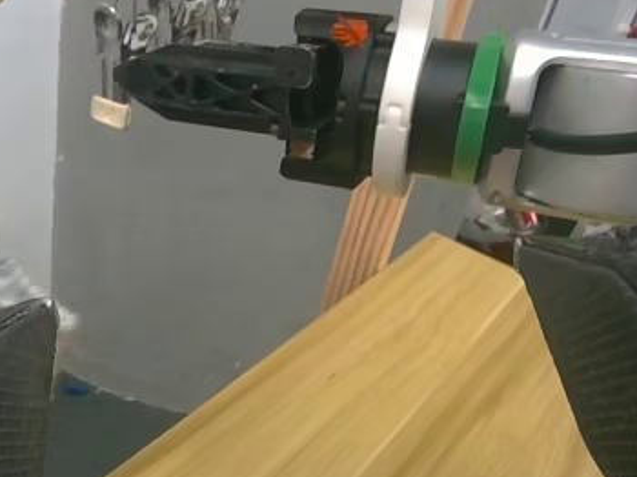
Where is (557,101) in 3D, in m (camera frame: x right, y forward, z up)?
(0.074, 0.234, 0.043)

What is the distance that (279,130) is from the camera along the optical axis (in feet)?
0.823

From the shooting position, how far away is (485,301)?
0.580 metres

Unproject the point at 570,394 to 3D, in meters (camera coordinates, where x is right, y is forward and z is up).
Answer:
(0.034, 0.102, -0.021)

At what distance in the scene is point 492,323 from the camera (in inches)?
21.83

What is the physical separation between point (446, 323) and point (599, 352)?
45.2 cm

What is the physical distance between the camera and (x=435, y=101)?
239mm

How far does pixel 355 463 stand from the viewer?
391 mm

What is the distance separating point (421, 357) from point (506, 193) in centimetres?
25.9

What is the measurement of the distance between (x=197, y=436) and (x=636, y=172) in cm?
24.2

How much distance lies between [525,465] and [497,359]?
9.8 centimetres

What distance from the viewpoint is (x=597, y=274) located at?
90mm

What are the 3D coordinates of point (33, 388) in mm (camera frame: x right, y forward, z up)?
(-38, 92, -20)

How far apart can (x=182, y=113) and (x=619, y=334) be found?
20.6 cm

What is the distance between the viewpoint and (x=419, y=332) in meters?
0.516

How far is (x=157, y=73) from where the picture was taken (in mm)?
260

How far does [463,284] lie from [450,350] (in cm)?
9.7

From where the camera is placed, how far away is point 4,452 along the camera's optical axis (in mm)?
78
